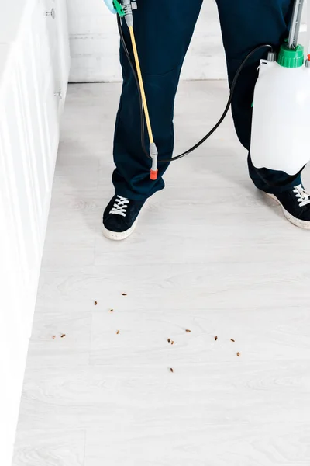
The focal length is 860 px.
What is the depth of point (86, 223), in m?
3.04
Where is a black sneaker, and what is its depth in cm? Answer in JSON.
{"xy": [121, 217], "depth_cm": 296.2}
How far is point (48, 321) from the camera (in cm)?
269.9
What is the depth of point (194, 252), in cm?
293.4
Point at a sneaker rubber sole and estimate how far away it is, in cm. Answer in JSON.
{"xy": [119, 234], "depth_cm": 295.6}
